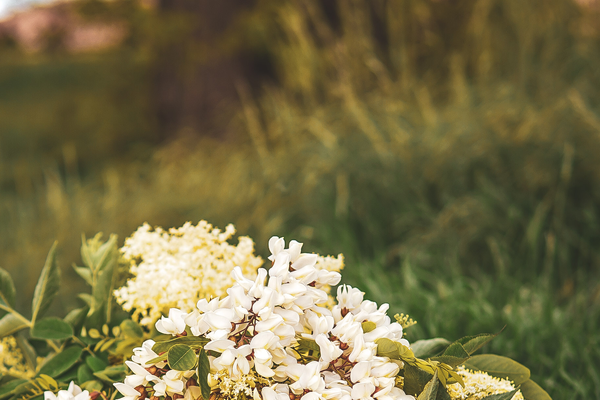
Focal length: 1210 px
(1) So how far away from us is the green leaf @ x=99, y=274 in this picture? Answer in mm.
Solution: 1086 millimeters
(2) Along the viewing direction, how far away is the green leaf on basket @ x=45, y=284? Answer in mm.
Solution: 1076 millimeters
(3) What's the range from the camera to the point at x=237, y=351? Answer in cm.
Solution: 90.2 centimeters
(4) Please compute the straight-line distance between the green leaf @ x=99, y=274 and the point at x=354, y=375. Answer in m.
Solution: 0.289 meters
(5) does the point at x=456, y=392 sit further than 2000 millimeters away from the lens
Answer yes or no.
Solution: no
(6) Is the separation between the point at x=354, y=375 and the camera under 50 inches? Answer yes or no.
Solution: yes
